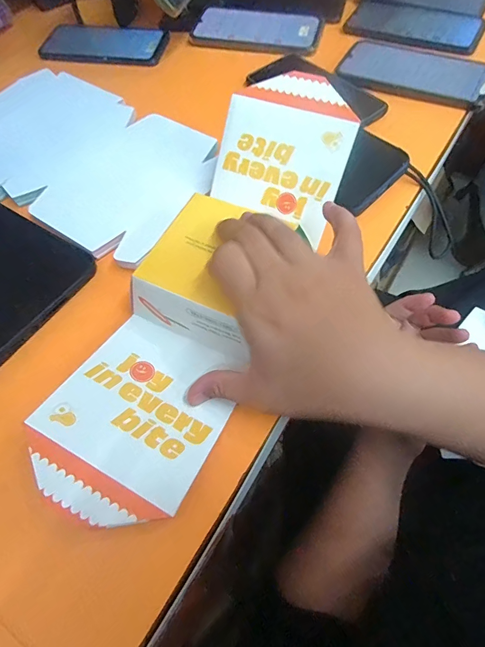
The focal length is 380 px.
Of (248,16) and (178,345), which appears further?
(248,16)

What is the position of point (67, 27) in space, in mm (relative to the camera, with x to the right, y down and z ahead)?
(-244, -414, 528)

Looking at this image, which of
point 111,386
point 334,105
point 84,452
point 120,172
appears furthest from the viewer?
point 120,172

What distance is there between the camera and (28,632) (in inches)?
8.19

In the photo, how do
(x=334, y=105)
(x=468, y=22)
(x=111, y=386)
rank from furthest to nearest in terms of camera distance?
(x=468, y=22) → (x=334, y=105) → (x=111, y=386)

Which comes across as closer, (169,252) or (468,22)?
(169,252)

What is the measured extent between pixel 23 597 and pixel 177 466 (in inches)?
4.47

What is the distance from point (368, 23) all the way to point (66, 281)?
0.509 m

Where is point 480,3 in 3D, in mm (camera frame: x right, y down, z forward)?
(313, -420, 496)

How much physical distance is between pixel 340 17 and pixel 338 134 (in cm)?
36.0

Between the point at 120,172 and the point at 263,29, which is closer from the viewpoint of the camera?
the point at 120,172

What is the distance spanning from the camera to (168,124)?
0.412m

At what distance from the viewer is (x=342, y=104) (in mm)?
284

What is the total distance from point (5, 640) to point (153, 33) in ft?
2.118

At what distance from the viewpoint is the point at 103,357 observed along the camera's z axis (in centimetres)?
27.3

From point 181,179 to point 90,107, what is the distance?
6.59 inches

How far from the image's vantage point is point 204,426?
25.3 cm

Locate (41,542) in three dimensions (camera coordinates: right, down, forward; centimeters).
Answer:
(-13.2, 14.3, 24.7)

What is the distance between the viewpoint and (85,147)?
407 millimetres

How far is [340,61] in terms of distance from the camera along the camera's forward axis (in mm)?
456

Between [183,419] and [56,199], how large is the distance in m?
0.259

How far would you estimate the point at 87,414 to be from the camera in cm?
24.0

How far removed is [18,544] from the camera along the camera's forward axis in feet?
0.795
